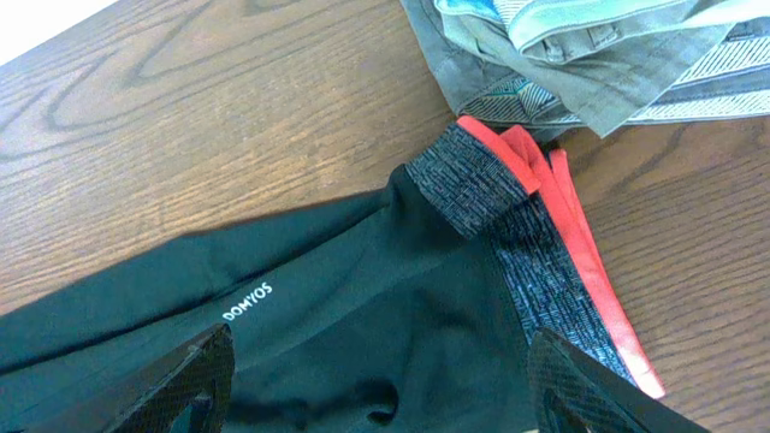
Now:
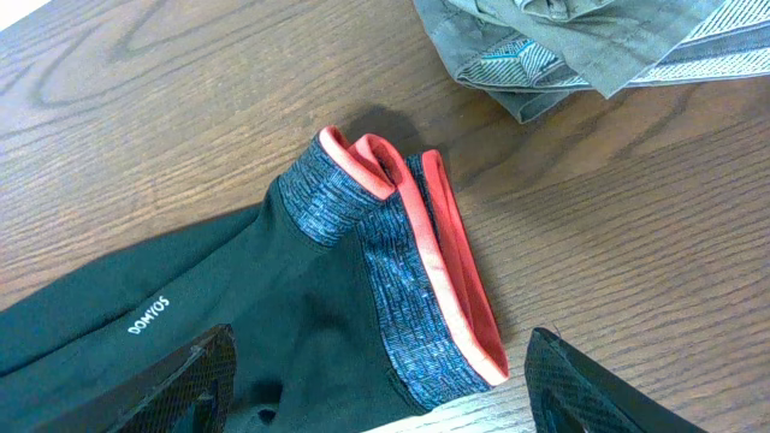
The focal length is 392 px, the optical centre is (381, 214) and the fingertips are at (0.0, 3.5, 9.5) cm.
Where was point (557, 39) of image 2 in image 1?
[554, 81]
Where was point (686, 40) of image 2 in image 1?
[676, 83]
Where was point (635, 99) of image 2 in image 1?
[629, 136]
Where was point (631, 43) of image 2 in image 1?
[623, 87]
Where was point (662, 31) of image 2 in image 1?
[653, 75]
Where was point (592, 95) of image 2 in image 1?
[587, 132]
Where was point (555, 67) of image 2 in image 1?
[552, 106]
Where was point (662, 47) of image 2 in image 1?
[653, 90]
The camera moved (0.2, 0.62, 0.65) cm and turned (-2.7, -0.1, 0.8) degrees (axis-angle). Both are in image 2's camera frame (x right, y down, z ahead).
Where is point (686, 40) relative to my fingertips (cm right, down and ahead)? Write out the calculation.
Same point in image 1: (676, 83)
Lens distortion: small
Without the rotation = (676, 83) rotated by (2.7, 0.1, -0.8) degrees = (680, 58)
Disparity in y = 58 - 40 = 18 px
Pixels from centre = 58 - 214 = -156 px
Depth = (focal length × move down - pixels from centre × move ahead) / disparity = (392 × 0.62 - (-156) × 0.65) / 18 = (243.04 - (-101.4)) / 18 = 344.44 / 18 = 19.1 cm
Right of the camera ≈ 15.1 cm
Down from the camera ≈ -8.6 cm
From the fingertips = (right, down, depth) - fingertips = (15.1, -8.6, 19.1) - (0.0, 3.5, 9.5) = (15.1, -12.1, 9.6) cm
Would closing now pinch that exact spot? no
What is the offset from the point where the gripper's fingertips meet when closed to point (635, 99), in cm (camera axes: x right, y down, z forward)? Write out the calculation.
Same point in image 1: (629, 136)
Lens distortion: small
Without the rotation = (629, 136) rotated by (2.7, 0.1, -0.8) degrees = (631, 113)
Disparity in y = 113 - 99 = 14 px
Pixels from centre = 113 - 214 = -101 px
Depth = (focal length × move down - pixels from centre × move ahead) / disparity = (392 × 0.62 - (-101) × 0.65) / 14 = (243.04 - (-65.65)) / 14 = 308.69 / 14 = 22.0 cm
Right of the camera ≈ 14.4 cm
Down from the camera ≈ -6.6 cm
From the fingertips = (right, down, depth) - fingertips = (14.4, -6.6, 22.0) - (0.0, 3.5, 9.5) = (14.4, -10.1, 12.5) cm
Would closing now pinch that exact spot? no
